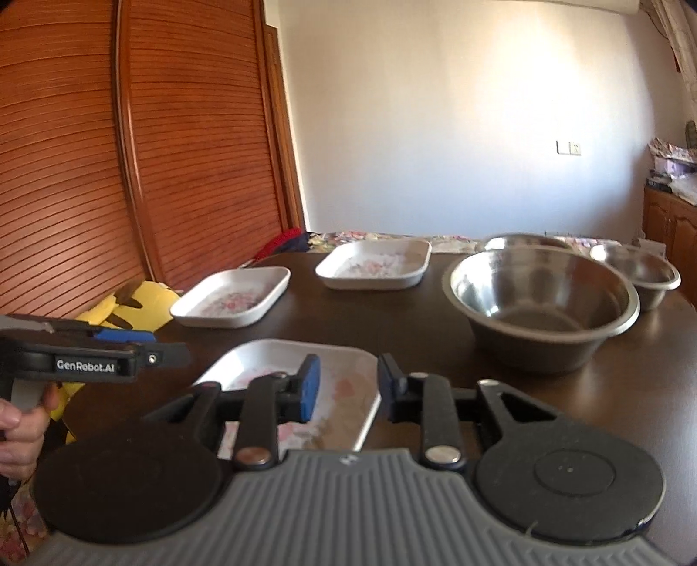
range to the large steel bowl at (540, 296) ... 28.1 centimeters
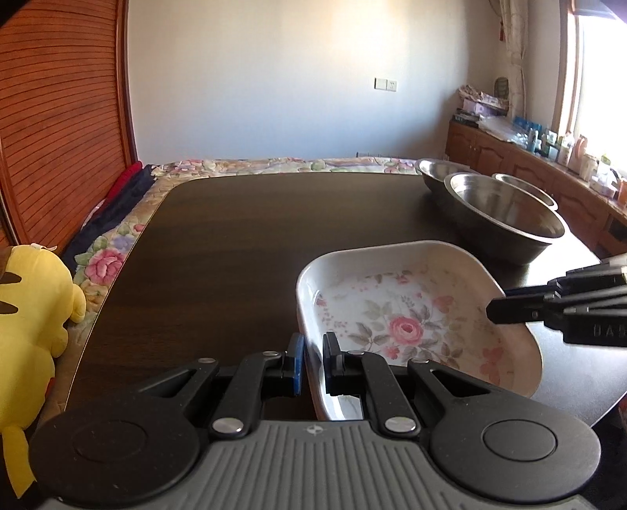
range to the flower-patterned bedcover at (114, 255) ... 60.0 centimeters
